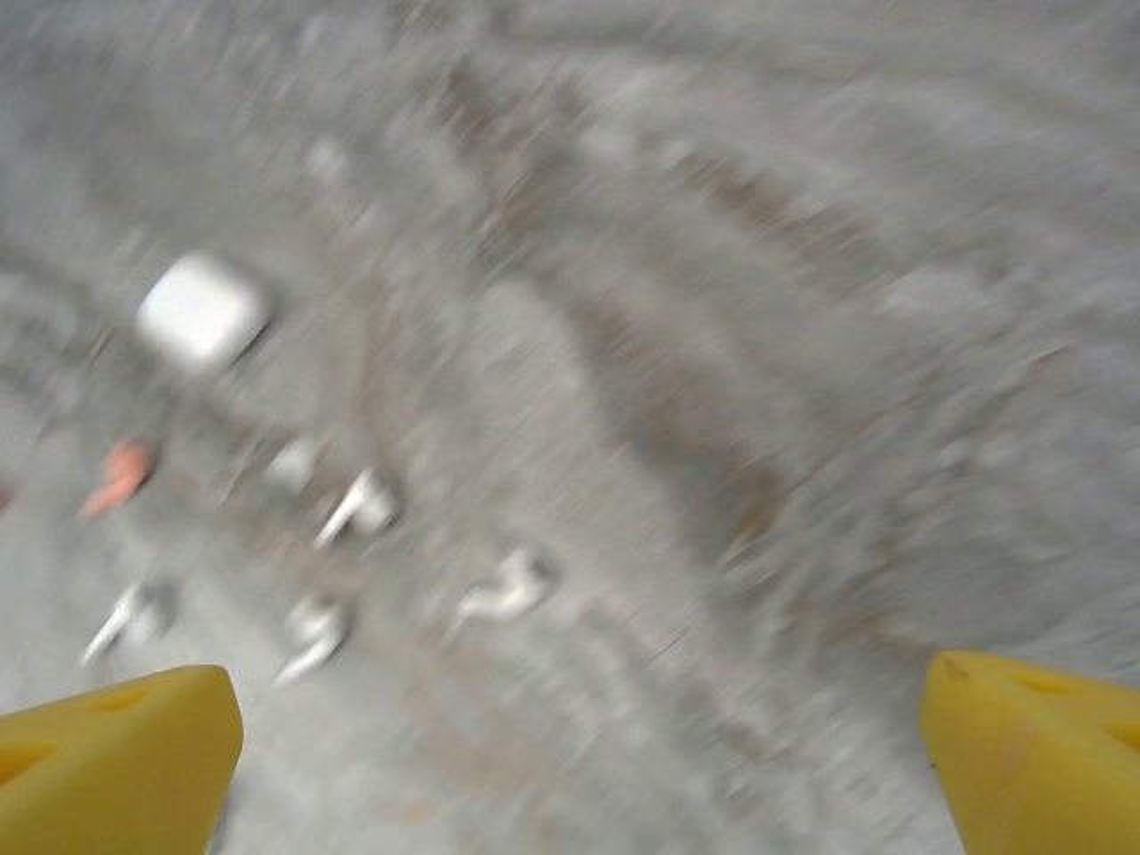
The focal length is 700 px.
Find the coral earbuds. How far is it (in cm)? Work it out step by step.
Position in the image: (123, 474)
Edge pixels: (105, 512), (141, 440)
Size in the image = √((141 - 105)² + (512 - 440)²) = 80 px
Actual size ≈ 3.5 cm
Depth = focal length · actual size / size in the image = 700 · 3.5 / 80 = 30.6 cm
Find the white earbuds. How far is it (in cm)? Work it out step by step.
Position in the image: (364, 504)
Edge pixels: (339, 503), (380, 531)
Size in the image = √((380 - 339)² + (531 - 503)²) = 50 px
Actual size ≈ 2.1 cm
Depth = focal length · actual size / size in the image = 700 · 2.1 / 50 = 29.4 cm
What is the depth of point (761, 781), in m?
0.233
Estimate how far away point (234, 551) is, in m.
0.294
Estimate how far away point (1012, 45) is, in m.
0.347
